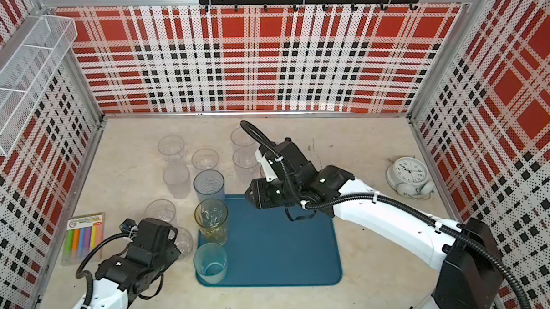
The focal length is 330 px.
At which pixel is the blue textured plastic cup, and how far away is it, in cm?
(208, 183), 94.2 cm
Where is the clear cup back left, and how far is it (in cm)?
(204, 159), 108.1 cm
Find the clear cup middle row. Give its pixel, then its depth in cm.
(205, 159), 108.2 cm
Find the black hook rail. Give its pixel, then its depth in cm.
(295, 0), 89.6 cm
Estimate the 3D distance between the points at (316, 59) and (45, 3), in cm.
81.7
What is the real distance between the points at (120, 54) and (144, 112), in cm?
26.2
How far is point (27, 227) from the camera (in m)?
0.88
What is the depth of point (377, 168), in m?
1.09
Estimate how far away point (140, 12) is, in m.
0.96
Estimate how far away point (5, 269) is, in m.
0.79
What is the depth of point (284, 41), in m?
1.05
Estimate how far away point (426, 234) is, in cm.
47.0
